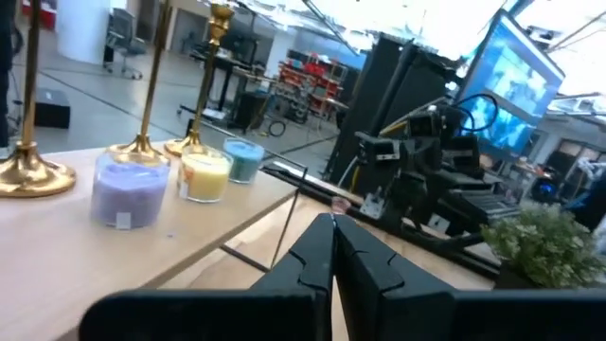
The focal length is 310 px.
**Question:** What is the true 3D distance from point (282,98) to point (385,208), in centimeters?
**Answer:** 405.7 centimeters

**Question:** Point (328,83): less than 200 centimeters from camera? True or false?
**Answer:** false

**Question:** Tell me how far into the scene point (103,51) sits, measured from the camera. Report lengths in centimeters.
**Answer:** 433.3 centimeters

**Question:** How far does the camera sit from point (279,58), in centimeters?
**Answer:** 454.5 centimeters

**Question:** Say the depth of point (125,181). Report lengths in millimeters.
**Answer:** 230 millimeters

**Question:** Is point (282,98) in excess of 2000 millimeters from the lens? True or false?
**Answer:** true

